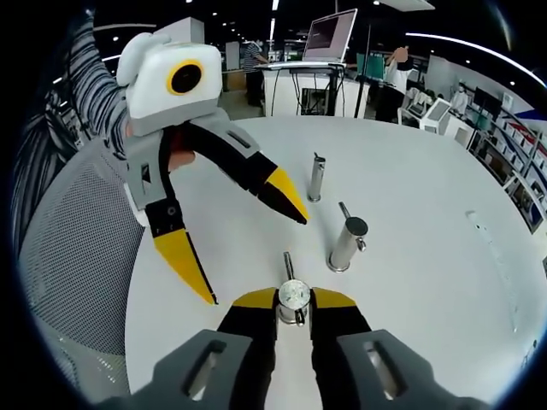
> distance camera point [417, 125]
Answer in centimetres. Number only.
143.6
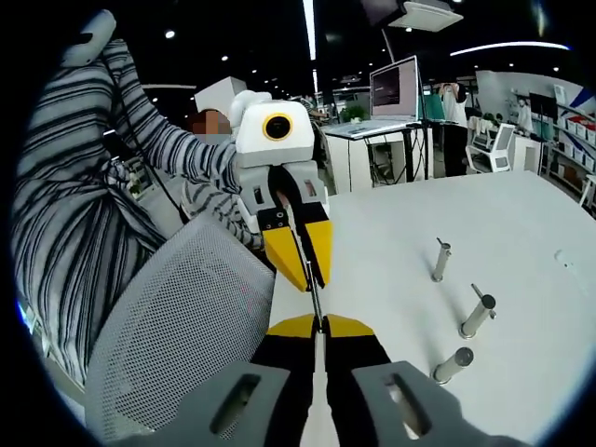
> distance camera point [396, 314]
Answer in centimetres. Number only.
21.9
